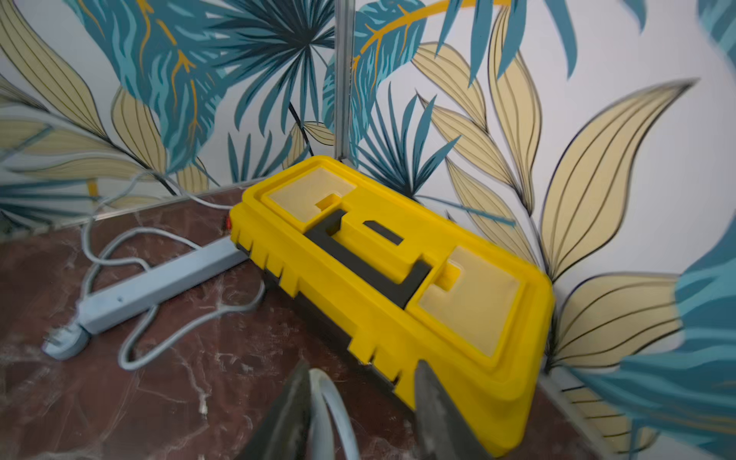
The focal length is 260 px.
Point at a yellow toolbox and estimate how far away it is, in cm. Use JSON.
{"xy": [398, 279], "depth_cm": 26.4}
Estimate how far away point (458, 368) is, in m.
0.192
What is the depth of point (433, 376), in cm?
8.3
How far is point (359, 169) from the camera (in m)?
0.742
